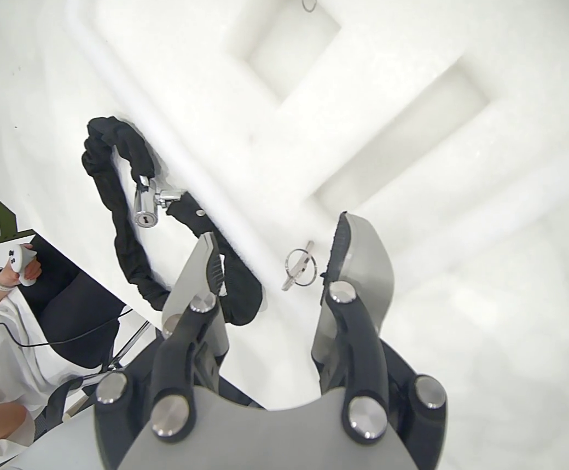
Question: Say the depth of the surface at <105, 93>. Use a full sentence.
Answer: The estimated depth of the surface at <105, 93> from the camera is 244 mm.

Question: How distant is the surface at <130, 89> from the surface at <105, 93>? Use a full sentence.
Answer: Measured point to point, the surface at <105, 93> and the surface at <130, 89> are 66 mm apart.

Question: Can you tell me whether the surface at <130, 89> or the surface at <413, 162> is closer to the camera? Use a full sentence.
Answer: Looking at the surface at <130, 89> and the surface at <413, 162>, the camera sits closer to the surface at <413, 162>.

